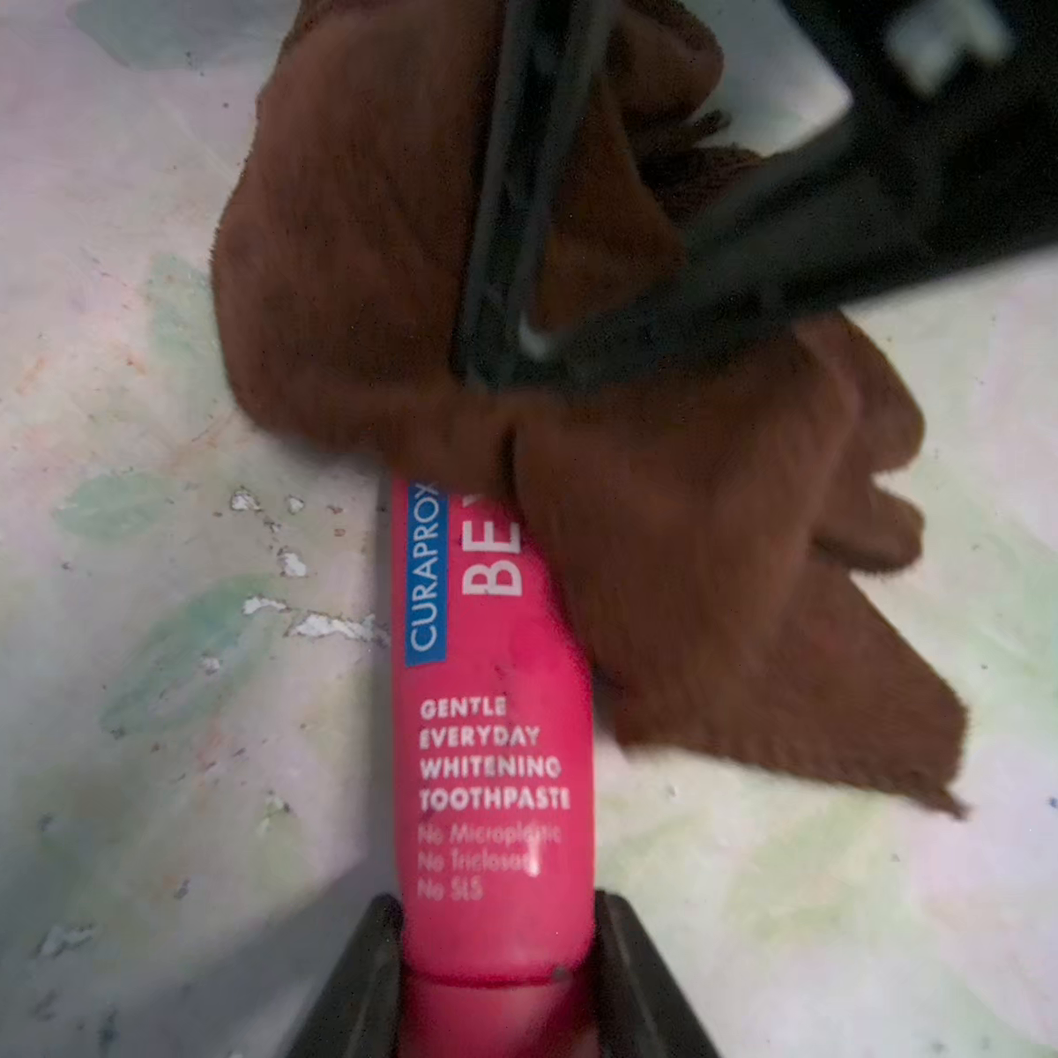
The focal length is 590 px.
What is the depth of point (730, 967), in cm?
9.9
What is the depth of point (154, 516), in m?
0.111
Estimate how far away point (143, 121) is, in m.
0.134
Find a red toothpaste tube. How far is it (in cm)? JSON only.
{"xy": [489, 663], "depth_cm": 8.5}
